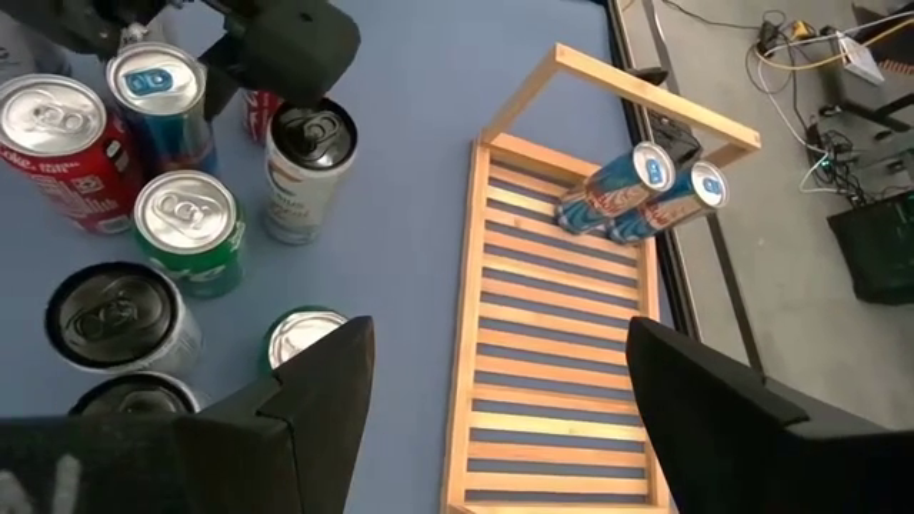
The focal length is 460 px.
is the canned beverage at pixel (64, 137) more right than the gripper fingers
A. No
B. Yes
A
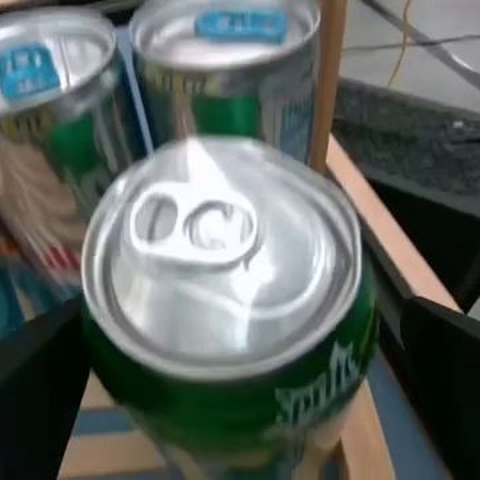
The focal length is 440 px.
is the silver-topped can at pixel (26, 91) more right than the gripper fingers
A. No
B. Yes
A
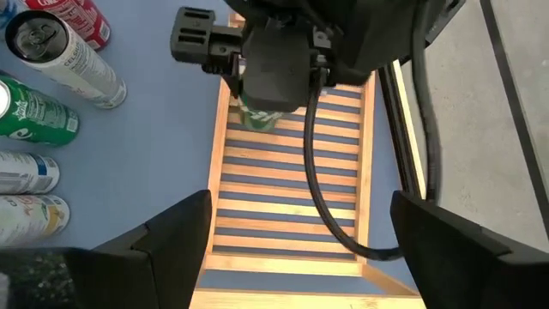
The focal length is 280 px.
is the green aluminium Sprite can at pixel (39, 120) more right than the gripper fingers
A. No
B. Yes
A
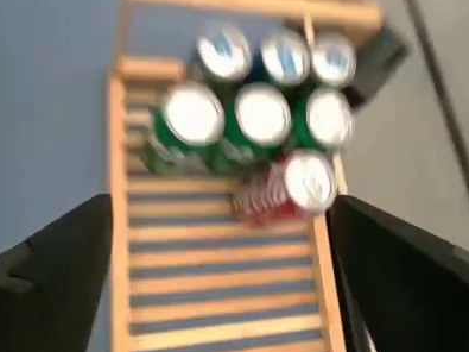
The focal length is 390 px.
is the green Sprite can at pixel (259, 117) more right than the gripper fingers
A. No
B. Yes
B
